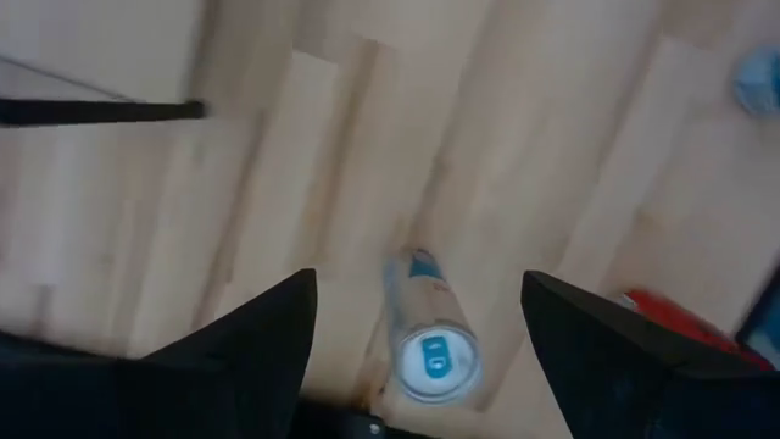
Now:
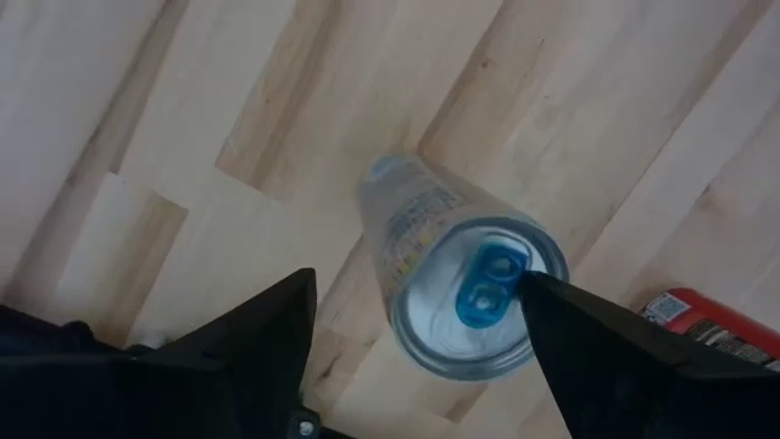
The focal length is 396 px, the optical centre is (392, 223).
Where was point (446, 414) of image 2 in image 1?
[475, 407]
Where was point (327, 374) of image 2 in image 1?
[382, 390]
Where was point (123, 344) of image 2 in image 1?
hidden
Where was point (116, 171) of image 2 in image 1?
[230, 281]
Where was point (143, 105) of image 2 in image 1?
[238, 242]
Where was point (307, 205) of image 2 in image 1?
[347, 281]
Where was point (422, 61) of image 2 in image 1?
[400, 177]
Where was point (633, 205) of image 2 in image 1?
[580, 234]
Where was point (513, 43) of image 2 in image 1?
[459, 150]
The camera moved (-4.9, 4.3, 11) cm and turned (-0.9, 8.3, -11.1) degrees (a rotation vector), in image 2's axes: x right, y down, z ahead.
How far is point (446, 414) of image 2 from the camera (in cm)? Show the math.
Same point in image 1: (475, 407)
Lens distortion: small
Without the rotation = (475, 407) rotated by (0.9, -8.3, 11.1) degrees = (381, 404)
Parallax in x = 381 - 446 = -65 px
Pixels from centre = 381 - 392 = -11 px
Depth = (focal length · move right - pixels from centre · move ahead) / parallax = (396 · (-4.9) - (-11) · 11) / (-65) = (-1940.4 - (-121)) / (-65) = -1819.4 / (-65) = 28.0 cm
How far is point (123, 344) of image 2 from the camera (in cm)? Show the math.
Same point in image 1: hidden, so can't triangulate
Estimated depth ≈ 24.0 cm
